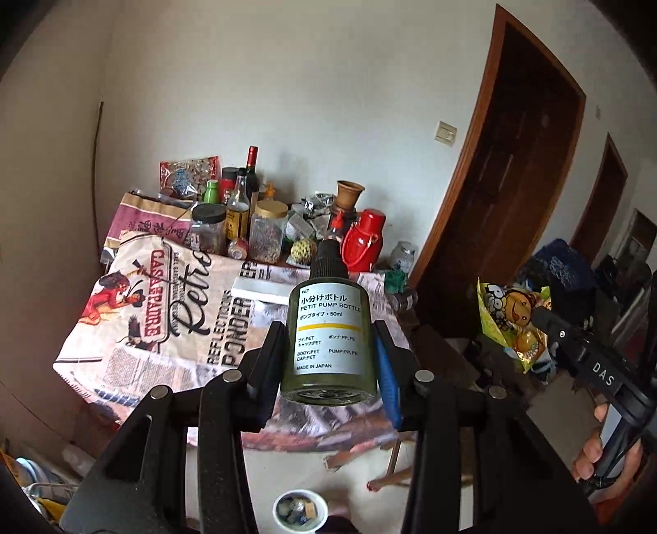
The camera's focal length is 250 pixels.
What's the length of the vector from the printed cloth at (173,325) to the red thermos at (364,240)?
Straight line: 504 mm.
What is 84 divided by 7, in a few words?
It equals twelve
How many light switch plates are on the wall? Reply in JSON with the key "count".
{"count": 1}
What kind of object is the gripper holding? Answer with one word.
Bottle
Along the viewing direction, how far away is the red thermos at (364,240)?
I'd estimate 660 mm.
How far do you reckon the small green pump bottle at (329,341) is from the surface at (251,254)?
Straight line: 644 mm.
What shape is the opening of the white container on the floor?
The opening of the white container is round.
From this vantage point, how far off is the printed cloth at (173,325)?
Its depth is about 434 mm.
